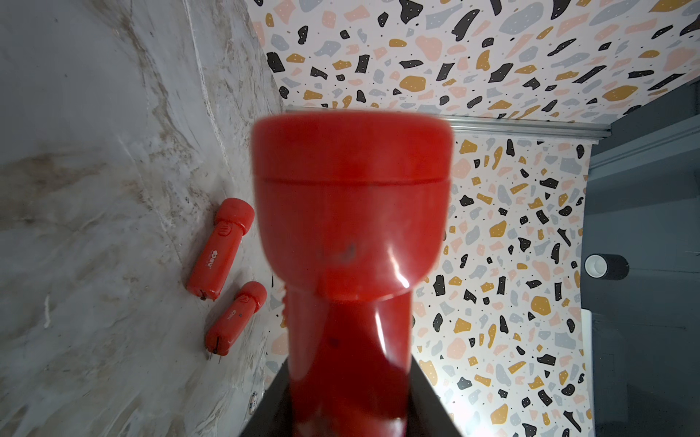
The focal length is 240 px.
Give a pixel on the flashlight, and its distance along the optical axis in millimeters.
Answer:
[352,227], 53 millimeters

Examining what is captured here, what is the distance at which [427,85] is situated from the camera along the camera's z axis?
591 mm

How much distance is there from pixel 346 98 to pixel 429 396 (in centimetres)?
68.6

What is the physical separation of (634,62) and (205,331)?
0.929 m

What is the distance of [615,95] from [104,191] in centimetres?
99.2

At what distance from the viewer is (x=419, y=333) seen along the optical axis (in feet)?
2.336

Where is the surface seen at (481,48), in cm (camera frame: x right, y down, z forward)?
(26.8, -33.4, 48.7)

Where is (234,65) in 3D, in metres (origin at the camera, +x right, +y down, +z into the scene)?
(-0.162, -0.221, 0.355)

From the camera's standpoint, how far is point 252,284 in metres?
0.413

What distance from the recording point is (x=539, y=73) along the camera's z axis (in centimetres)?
54.7

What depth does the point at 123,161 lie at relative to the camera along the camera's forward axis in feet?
0.615

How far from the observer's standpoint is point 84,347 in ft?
0.542

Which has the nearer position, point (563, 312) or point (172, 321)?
point (172, 321)

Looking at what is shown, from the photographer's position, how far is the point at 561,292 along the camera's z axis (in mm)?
756

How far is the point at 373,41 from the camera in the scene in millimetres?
480

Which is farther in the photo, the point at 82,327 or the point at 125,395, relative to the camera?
the point at 125,395

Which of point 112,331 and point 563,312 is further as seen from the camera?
point 563,312

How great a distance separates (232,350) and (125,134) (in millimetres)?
338
